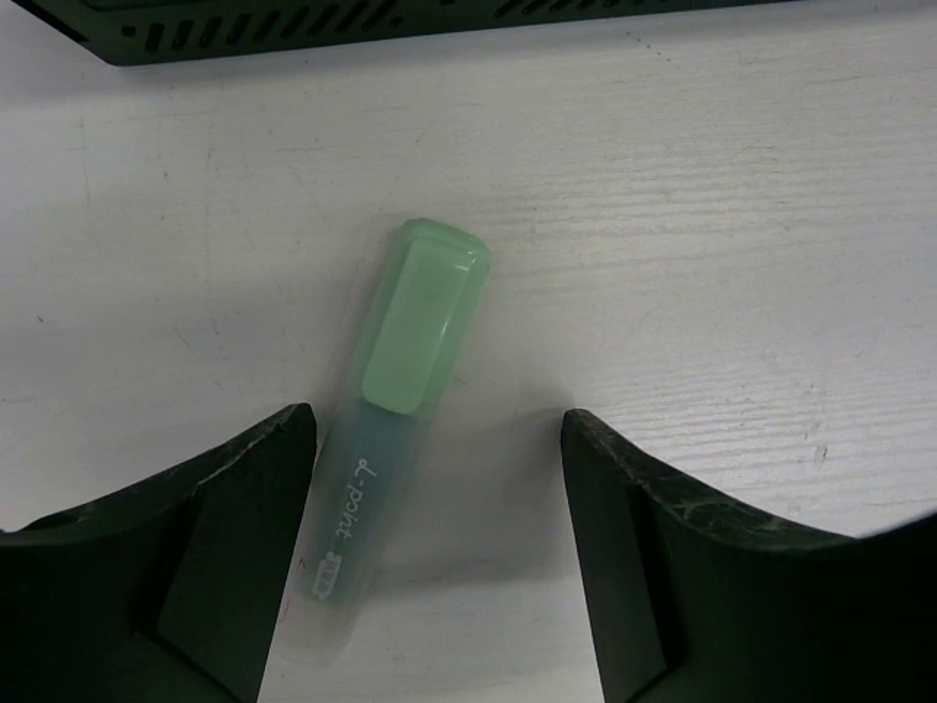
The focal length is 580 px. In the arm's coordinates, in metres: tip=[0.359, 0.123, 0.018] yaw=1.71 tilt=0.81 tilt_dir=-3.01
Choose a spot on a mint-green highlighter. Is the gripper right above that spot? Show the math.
Mint-green highlighter: at (398, 384)
Where the gripper would land: (436, 421)
Offset right in the picture ≈ -0.008 m
Offset up in the picture ≈ 0.011 m
Picture right, in the arm's axes = (cos(yaw), sin(yaw)) = (cos(1.71), sin(1.71)) = (-0.139, 0.990)
Picture up, in the arm's axes = (-sin(yaw), cos(yaw)) = (-0.990, -0.139)
Move = offset right * picture right + offset up * picture up = -0.008 * (-0.139, 0.990) + 0.011 * (-0.990, -0.139) = (-0.010, -0.009) m
Goal = tip + move = (0.359, 0.123) + (-0.010, -0.009) = (0.349, 0.114) m
Length of the move = sqrt((-0.010)^2 + (-0.009)^2) = 0.013 m
Lined up (within 0.02 m)? 0.013 < 0.02, so yes
